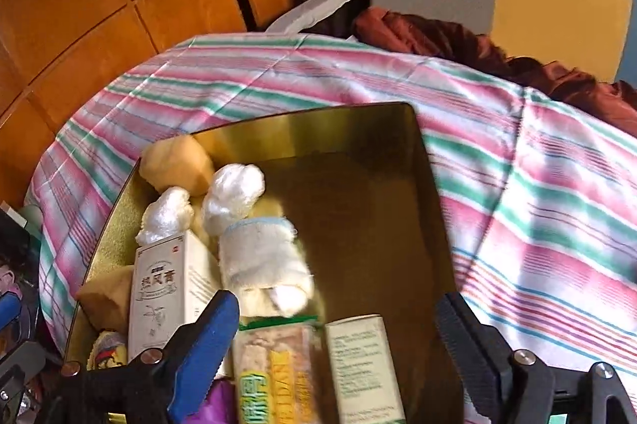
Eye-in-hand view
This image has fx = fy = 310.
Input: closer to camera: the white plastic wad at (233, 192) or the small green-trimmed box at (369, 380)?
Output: small green-trimmed box
